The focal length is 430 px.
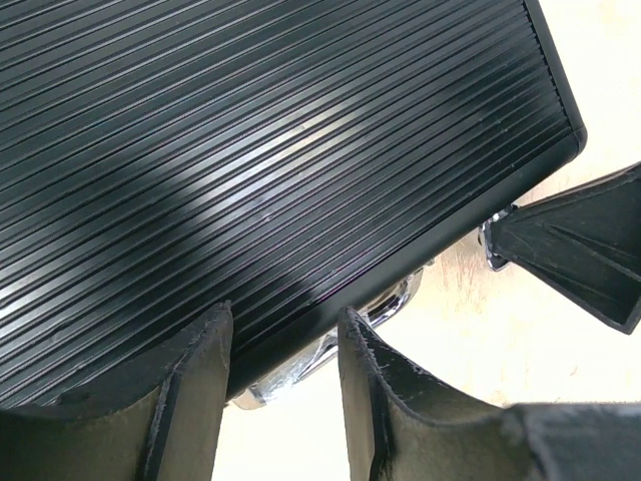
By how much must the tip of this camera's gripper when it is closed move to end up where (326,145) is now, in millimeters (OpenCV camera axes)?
(15, -60, 10)

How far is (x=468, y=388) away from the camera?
0.877ft

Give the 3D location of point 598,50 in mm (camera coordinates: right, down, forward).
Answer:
(183, -125, 288)

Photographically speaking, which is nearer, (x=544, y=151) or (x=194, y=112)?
(x=194, y=112)

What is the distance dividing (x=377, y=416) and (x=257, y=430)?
172 mm

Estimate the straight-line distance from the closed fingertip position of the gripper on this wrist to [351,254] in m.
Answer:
0.035

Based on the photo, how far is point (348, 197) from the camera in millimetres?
162

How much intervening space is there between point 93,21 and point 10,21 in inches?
0.87

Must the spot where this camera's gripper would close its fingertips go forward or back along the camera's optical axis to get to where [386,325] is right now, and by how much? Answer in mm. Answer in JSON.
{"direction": "forward", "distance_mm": 96}

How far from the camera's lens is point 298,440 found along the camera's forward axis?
22.9cm

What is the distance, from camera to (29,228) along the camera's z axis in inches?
4.96

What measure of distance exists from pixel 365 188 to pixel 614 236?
107 mm

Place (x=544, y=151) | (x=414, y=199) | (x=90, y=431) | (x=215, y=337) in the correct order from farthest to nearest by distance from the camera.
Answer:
(x=544, y=151)
(x=414, y=199)
(x=215, y=337)
(x=90, y=431)

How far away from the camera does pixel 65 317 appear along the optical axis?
0.429 ft

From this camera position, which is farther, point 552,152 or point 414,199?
point 552,152

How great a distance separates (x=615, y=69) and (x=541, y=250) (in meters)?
0.179

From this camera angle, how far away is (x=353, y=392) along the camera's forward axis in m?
0.099

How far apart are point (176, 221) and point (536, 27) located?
0.563 ft

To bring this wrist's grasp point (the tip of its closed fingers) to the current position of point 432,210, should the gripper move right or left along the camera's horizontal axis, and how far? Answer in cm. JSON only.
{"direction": "right", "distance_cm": 5.7}

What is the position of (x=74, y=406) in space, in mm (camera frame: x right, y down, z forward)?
(-38, 25, 64)

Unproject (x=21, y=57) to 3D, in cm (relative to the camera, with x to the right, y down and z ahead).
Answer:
(-8.8, -5.4, 12.3)

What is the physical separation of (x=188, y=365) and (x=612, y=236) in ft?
0.577

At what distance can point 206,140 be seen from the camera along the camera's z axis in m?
0.143

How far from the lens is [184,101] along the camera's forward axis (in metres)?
0.140

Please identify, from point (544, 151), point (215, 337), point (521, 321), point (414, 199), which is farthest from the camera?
point (521, 321)

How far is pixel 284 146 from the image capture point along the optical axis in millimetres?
152

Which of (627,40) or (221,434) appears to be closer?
(221,434)
